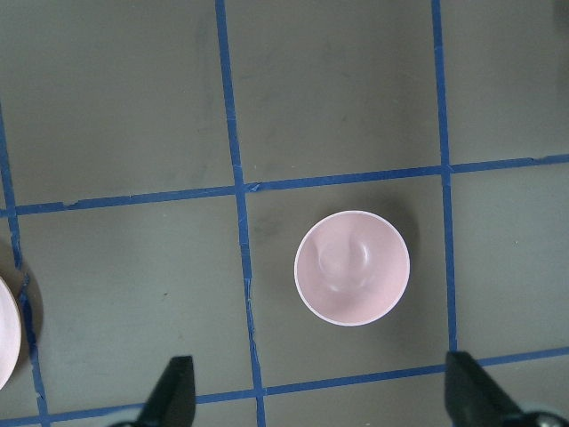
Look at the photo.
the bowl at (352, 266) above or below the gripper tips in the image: above
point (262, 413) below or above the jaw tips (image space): below
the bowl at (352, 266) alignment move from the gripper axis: 60 millimetres to the right, 33 millimetres down
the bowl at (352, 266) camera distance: 468 millimetres
